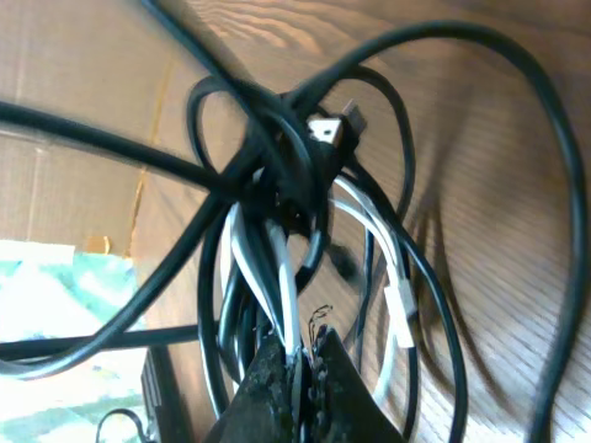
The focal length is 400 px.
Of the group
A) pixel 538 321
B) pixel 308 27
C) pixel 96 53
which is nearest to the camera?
pixel 538 321

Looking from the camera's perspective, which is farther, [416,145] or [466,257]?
[416,145]

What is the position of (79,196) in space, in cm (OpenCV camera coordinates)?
(-40.6, -4.7, 74.7)

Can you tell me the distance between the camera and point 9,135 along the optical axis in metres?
0.657

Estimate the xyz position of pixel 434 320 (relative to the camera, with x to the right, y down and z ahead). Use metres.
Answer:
(0.059, 0.042, 0.171)

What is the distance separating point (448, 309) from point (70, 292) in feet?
2.837

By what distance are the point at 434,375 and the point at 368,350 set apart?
0.040m

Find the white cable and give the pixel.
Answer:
(283,277)

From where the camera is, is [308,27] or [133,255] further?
[133,255]

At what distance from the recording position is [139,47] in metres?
0.676

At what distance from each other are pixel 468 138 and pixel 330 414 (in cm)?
14.0

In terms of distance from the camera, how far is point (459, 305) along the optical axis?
0.161 meters

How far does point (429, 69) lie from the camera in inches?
7.49

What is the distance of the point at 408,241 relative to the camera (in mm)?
171

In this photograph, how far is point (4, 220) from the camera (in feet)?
2.334

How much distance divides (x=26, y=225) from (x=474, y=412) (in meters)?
0.813

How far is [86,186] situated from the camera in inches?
29.33

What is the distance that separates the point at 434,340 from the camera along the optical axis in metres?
0.169
